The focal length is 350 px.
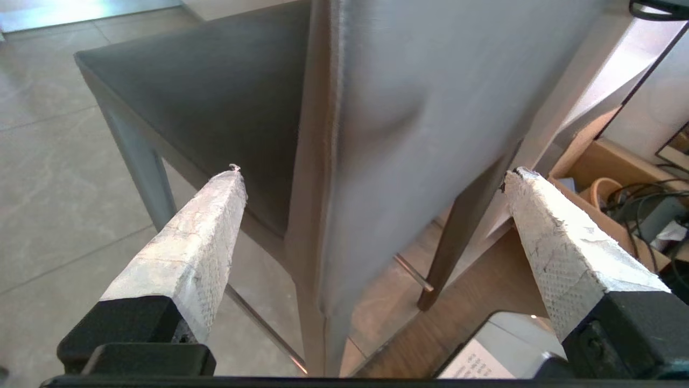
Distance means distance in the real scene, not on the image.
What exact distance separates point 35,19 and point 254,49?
158.8 centimetres

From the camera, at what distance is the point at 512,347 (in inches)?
21.07

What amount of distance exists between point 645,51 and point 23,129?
5.871 ft

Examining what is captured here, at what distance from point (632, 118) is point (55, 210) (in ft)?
5.16

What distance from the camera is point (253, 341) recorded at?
2.437 feet

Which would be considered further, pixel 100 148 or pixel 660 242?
pixel 100 148

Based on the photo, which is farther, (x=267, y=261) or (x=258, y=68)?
(x=267, y=261)

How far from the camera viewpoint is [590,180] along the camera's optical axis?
1.00 metres

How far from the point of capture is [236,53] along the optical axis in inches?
17.22

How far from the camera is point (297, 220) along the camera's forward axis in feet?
0.67

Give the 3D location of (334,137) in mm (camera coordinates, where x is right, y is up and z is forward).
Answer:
(-5, 25, 143)

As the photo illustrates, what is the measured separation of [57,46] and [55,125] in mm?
571

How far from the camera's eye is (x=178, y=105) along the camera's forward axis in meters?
0.36

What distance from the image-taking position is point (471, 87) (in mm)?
204

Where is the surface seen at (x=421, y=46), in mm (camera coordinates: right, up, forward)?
(32, 65, 147)

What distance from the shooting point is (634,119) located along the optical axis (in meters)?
0.94

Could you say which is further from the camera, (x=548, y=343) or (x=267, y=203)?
(x=548, y=343)

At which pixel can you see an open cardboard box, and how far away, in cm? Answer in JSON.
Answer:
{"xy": [626, 163], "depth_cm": 95.6}
